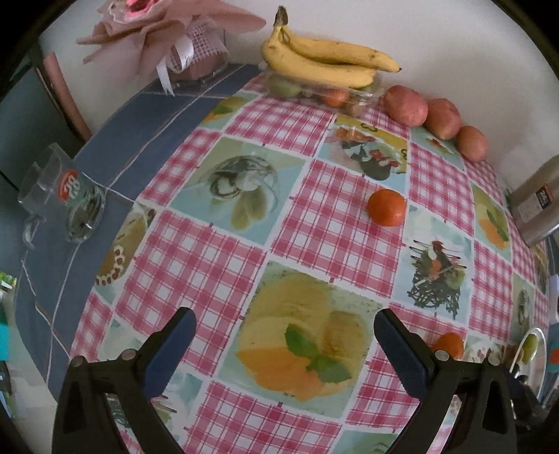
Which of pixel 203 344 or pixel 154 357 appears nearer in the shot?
pixel 154 357

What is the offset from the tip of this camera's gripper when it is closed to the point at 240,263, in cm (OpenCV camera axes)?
(-3.7, -2.0, 5.1)

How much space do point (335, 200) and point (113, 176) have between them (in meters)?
0.288

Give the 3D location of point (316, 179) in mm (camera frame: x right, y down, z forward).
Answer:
(34, -70, 217)

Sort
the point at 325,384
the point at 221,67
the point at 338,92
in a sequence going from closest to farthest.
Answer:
1. the point at 325,384
2. the point at 338,92
3. the point at 221,67

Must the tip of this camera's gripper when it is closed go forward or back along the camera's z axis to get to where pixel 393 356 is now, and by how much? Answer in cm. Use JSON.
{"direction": "back", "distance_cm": 5.0}

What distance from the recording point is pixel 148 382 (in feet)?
0.175

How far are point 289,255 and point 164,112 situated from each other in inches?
12.42

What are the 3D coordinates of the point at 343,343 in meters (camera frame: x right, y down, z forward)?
(0.050, 0.081, 0.161)

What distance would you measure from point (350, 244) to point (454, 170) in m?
0.239

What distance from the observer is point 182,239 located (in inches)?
7.35

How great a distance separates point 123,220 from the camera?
0.191 metres

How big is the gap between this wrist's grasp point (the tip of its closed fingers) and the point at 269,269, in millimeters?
54

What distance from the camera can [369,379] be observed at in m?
0.149

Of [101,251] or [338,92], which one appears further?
[338,92]

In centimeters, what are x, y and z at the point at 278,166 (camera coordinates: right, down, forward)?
(-0.5, -8.6, 22.0)

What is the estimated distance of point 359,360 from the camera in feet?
0.511

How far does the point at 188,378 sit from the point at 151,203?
18.0cm

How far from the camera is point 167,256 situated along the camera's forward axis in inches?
7.10

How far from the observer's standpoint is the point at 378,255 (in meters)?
0.190

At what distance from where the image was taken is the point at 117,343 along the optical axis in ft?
0.478

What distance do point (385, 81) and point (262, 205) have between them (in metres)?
0.339

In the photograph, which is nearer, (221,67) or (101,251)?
(101,251)

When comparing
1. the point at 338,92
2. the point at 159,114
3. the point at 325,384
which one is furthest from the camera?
the point at 159,114

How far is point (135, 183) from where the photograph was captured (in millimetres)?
209

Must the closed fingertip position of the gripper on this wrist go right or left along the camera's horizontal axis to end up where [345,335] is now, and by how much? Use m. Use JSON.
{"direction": "right", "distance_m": 0.052}

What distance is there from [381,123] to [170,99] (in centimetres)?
36.2
